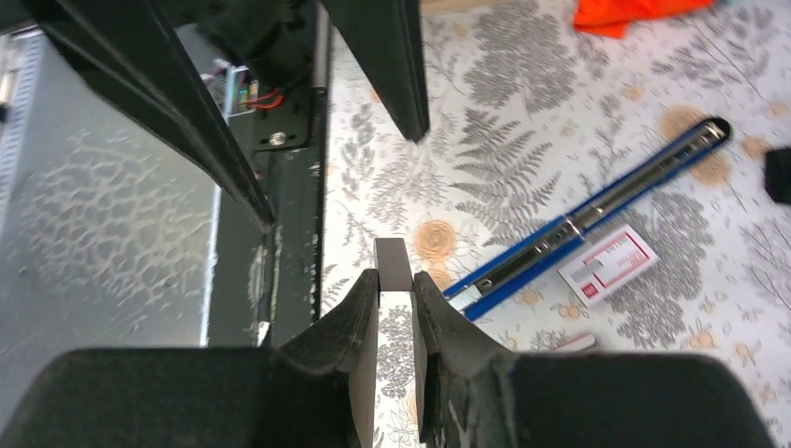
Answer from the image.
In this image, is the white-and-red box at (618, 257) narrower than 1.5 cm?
No
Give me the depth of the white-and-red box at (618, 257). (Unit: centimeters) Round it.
Around 33 cm
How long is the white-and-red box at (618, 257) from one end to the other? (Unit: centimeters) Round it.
Around 7 cm
